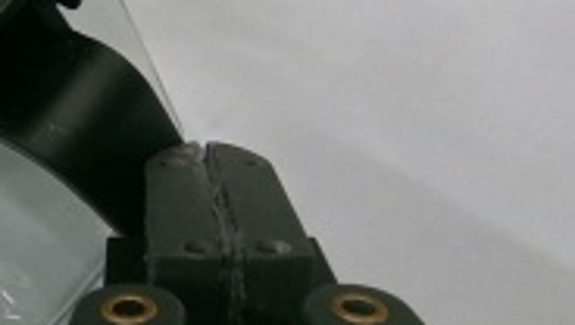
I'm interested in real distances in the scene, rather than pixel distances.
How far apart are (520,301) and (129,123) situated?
0.092 metres

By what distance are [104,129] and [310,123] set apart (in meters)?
0.095

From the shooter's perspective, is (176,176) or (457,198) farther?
(457,198)

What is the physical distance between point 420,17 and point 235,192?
0.109 meters

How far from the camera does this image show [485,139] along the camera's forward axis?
160 mm

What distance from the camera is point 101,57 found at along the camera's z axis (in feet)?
0.280

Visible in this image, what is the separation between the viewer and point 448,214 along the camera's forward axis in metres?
0.152

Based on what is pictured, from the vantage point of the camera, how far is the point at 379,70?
174 mm

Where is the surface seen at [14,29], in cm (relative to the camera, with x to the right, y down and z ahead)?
(-3.6, -1.8, 8.6)

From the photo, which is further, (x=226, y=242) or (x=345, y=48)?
(x=345, y=48)

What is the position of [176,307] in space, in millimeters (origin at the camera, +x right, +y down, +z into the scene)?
(-11, 15, 68)

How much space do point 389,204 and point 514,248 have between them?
2.5 centimetres

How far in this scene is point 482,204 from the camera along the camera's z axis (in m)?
0.152

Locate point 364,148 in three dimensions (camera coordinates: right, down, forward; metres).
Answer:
(0.017, -0.003, 0.163)

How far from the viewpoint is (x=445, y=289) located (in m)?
0.143

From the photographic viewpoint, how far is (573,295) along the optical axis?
0.458 ft

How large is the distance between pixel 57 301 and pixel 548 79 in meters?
0.121

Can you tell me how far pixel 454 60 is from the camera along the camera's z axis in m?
0.172

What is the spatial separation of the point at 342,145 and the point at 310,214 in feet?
0.063

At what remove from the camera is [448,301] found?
0.142 metres
